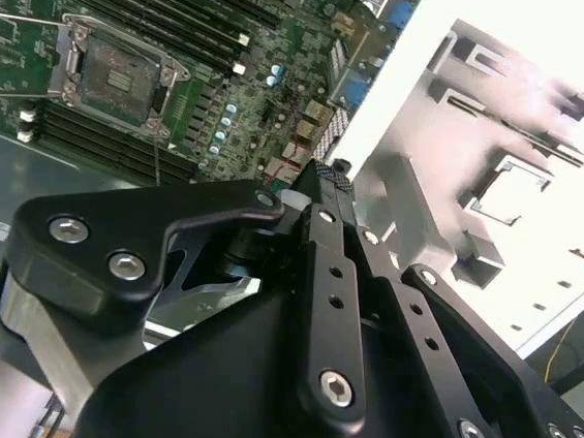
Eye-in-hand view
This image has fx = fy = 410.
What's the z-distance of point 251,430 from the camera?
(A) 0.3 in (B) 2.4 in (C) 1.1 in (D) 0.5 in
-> (B)
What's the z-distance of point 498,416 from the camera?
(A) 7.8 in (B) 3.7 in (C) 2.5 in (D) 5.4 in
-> (B)
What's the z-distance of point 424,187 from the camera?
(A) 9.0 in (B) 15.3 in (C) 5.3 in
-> (B)
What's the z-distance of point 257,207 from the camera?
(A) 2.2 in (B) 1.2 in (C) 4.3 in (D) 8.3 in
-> (C)
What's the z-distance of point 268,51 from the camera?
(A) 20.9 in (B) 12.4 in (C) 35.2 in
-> (B)
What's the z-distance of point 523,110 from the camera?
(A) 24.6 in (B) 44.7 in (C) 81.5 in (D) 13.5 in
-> (D)
